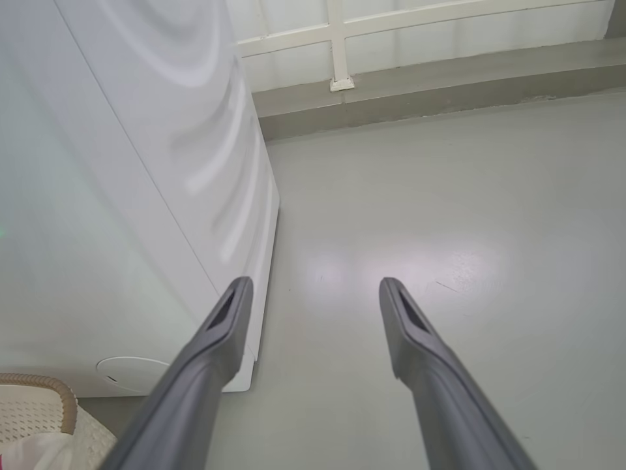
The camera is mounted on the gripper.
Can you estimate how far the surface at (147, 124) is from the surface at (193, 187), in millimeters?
About 75 mm apart.

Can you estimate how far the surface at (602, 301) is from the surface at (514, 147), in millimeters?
About 437 mm apart.

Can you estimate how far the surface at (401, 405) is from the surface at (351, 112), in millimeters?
About 807 mm apart.

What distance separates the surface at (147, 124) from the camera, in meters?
The surface at (147, 124) sits about 0.248 m away.

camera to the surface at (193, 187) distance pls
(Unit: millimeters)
It's about 311 mm away.

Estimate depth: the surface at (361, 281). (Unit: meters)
Depth: 0.532 m.

